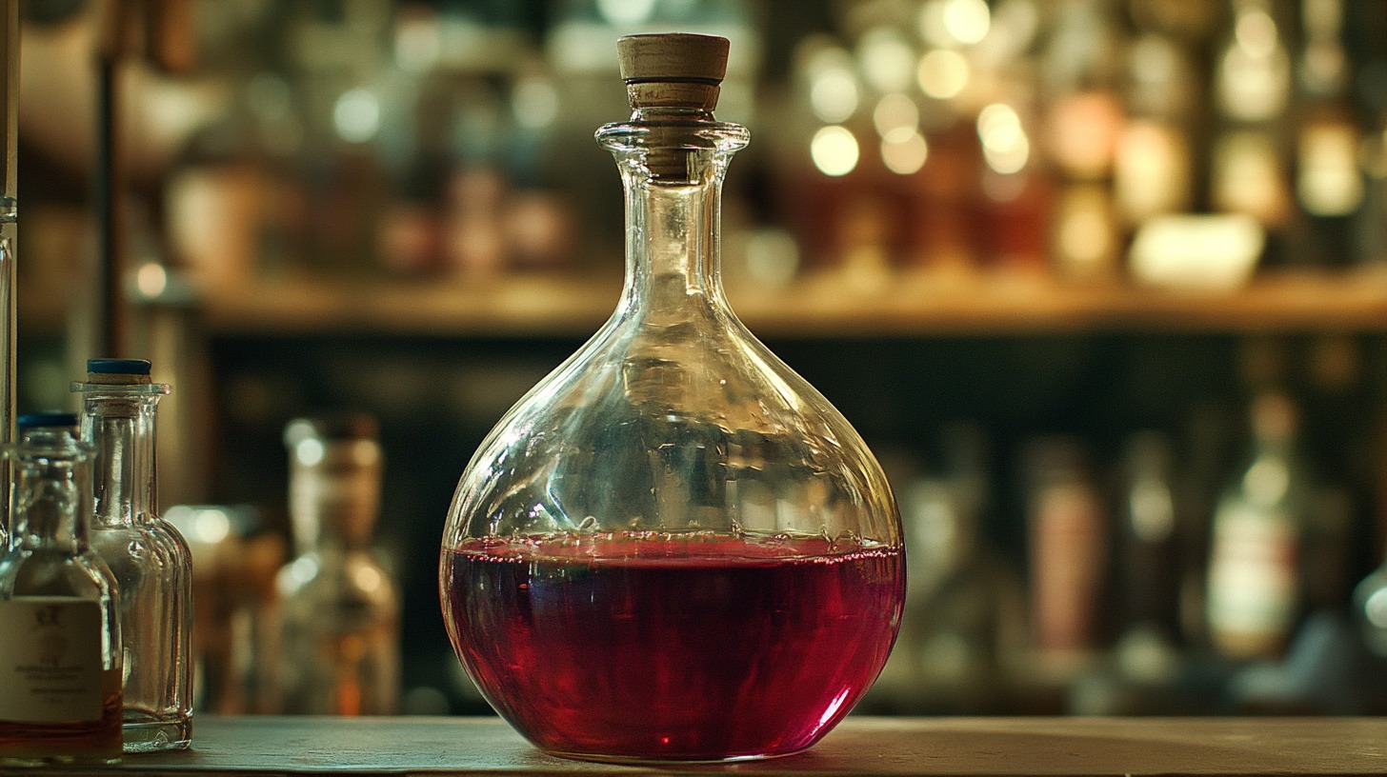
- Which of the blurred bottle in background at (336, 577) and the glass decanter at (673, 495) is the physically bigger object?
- The glass decanter.
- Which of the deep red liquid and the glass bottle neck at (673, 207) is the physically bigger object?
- The deep red liquid.
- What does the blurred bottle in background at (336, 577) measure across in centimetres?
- About 5.8 cm.
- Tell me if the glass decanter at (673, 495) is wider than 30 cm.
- No.
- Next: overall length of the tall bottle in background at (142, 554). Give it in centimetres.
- About 14.1 cm.
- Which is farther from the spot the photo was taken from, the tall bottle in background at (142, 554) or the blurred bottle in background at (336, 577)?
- The blurred bottle in background.
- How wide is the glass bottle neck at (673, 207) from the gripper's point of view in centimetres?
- About 3.4 cm.
